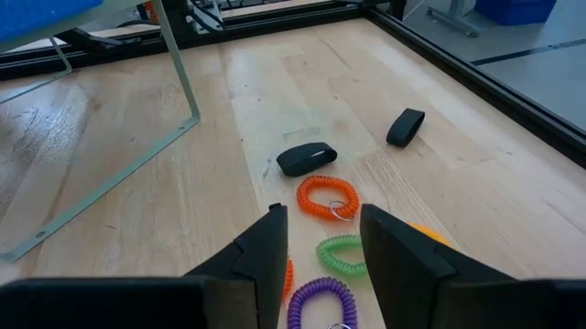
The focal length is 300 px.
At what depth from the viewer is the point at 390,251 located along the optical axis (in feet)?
0.258

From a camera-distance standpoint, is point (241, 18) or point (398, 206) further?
point (241, 18)

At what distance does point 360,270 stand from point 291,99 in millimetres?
250

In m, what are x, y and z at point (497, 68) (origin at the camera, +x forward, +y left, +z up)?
(2.093, -1.457, 0.703)

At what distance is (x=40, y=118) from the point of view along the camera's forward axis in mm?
398

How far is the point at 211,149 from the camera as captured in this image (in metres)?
0.329

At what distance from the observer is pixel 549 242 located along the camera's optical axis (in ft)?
0.731

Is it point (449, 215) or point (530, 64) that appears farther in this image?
point (530, 64)

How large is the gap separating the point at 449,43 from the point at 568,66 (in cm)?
80.6

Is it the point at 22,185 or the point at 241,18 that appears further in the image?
the point at 241,18

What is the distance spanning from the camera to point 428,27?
269.3 cm

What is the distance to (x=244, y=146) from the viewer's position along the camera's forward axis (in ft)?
1.081

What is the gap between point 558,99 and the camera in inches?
70.31

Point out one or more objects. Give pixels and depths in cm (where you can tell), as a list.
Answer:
- clip (307, 159): 28.7 cm
- orange ring (326, 197)

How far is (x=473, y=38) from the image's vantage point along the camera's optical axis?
2.471m

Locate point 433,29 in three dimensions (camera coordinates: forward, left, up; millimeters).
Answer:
(2651, -1261, 1245)

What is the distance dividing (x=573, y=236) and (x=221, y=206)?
0.940 feet

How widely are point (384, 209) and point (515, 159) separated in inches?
5.91
